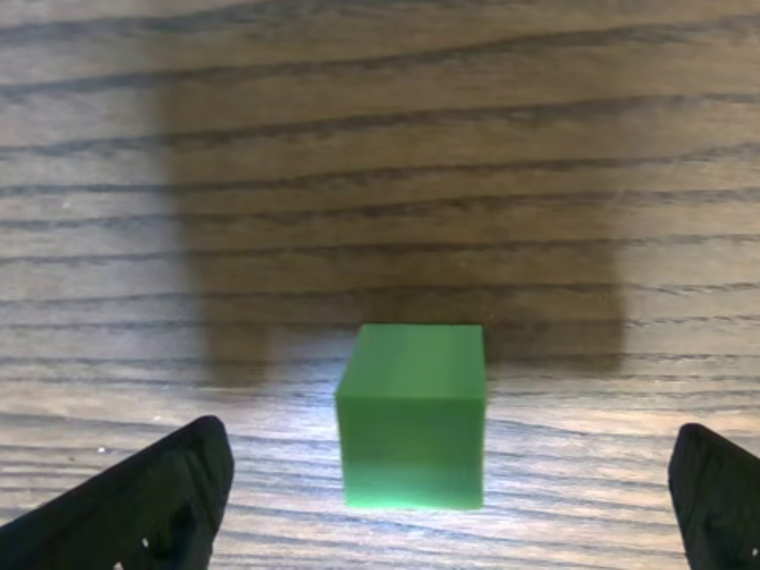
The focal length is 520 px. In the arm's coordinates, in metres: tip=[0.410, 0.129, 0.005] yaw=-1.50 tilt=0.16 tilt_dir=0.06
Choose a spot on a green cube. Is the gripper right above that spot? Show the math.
Green cube: at (412, 415)
Spot straight below the gripper: (448, 449)
Error right in the picture ≈ -0.006 m
Error up in the picture ≈ 0.011 m
Picture right, in the arm's axes = (cos(yaw), sin(yaw)) = (cos(-1.50), sin(-1.50)) = (0.071, -0.997)
Picture up, in the arm's axes = (-sin(yaw), cos(yaw)) = (0.997, 0.071)
Move = error right * picture right + error up * picture up = -0.006 * (0.071, -0.997) + 0.011 * (0.997, 0.071) = (0.011, 0.007) m
Goal = tip + move = (0.410, 0.129) + (0.011, 0.007) = (0.421, 0.136) m
Length of the move = sqrt(0.011^2 + 0.007^2) = 0.013 m
Lined up (within 0.02 m)? 0.013 < 0.02, so yes
